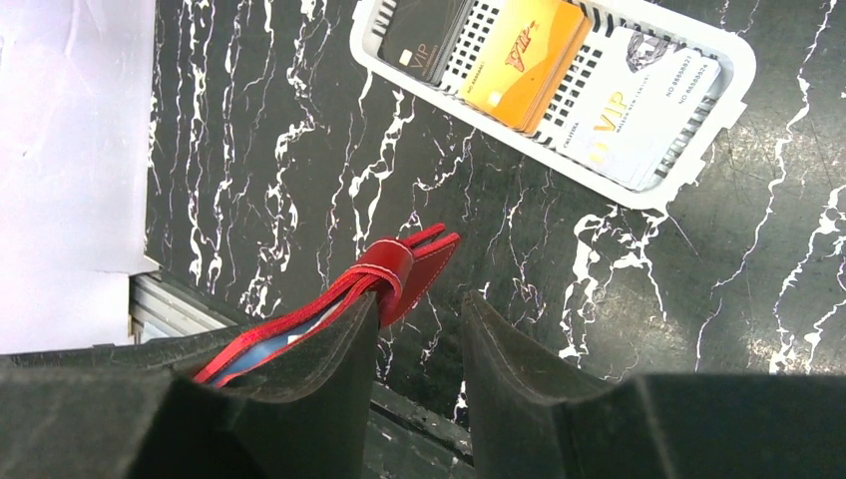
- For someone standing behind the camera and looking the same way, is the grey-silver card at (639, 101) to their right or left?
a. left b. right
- b
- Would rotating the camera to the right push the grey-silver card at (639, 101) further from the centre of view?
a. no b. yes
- a
